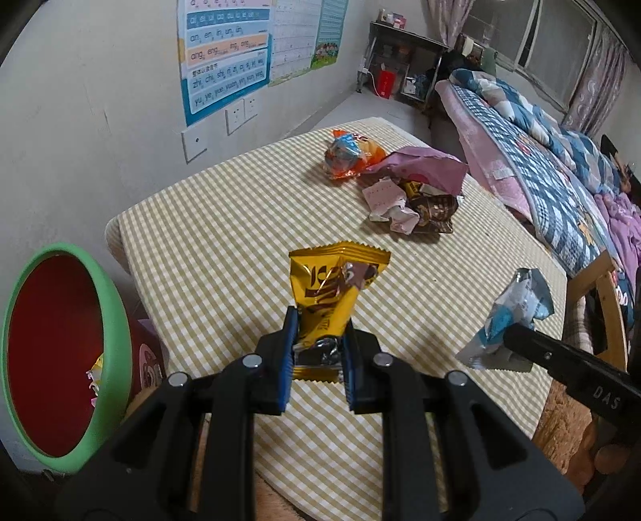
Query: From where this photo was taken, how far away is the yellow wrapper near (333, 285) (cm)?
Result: That's 11.1 centimeters.
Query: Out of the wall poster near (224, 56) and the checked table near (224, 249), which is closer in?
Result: The checked table, by the look of it.
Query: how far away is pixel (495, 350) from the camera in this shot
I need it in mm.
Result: Around 127 millimeters.
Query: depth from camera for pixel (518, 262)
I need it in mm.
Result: The camera is 284 millimeters from pixel (518, 262).
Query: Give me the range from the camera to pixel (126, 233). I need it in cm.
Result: Its depth is about 21.8 centimeters.
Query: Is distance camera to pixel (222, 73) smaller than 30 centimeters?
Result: No
